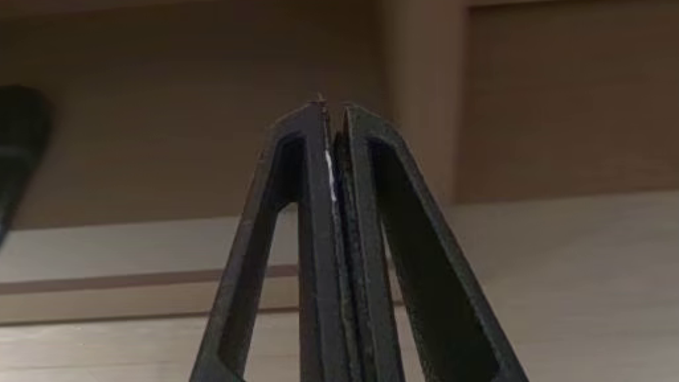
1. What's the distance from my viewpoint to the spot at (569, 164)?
The depth of the spot at (569, 164) is 105.9 cm.
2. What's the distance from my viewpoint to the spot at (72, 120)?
The depth of the spot at (72, 120) is 104.0 cm.
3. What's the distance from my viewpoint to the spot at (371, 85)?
The depth of the spot at (371, 85) is 105.8 cm.
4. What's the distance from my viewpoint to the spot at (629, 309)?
The depth of the spot at (629, 309) is 91.7 cm.
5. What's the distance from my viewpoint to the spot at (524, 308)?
The depth of the spot at (524, 308) is 92.2 cm.
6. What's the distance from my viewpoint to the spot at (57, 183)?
The depth of the spot at (57, 183) is 97.0 cm.
